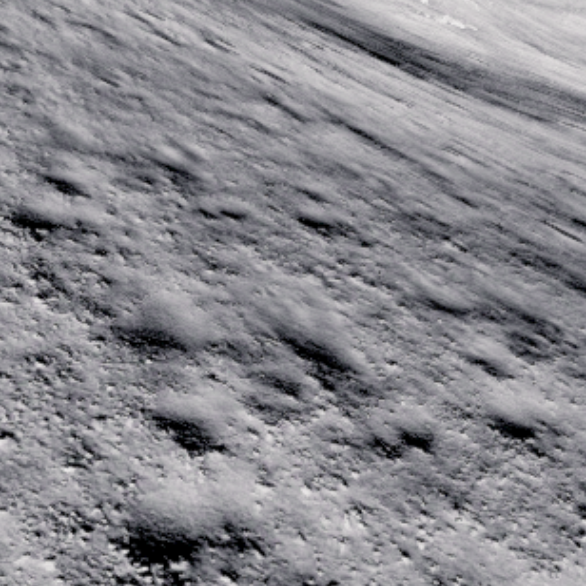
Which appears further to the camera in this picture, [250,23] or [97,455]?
[250,23]

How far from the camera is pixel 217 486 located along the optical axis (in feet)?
16.2

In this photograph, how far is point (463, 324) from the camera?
837 centimetres

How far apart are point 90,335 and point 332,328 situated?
110 inches

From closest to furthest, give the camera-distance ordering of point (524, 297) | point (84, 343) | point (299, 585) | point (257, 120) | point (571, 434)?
point (299, 585)
point (84, 343)
point (571, 434)
point (524, 297)
point (257, 120)

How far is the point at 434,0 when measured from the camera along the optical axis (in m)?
51.6

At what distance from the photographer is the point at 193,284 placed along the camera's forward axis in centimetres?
700

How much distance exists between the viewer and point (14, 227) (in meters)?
6.69

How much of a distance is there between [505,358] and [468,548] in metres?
3.23

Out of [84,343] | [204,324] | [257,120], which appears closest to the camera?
[84,343]

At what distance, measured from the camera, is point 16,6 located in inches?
511

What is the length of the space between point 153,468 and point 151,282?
2.46 meters

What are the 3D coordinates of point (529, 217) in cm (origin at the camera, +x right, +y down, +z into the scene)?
(512, -170, 1327)

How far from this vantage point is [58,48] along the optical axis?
1175cm

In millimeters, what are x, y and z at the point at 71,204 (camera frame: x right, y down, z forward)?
(-2779, -1137, 7443)

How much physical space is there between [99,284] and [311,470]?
9.56 feet

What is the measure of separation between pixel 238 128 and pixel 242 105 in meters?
1.53

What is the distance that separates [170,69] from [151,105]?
2639 mm

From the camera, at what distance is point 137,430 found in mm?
5090

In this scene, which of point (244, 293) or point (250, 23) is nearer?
point (244, 293)

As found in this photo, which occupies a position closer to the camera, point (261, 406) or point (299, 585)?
point (299, 585)

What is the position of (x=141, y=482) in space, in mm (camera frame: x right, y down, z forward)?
(-1147, 1393, 4725)

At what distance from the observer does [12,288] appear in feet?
19.4
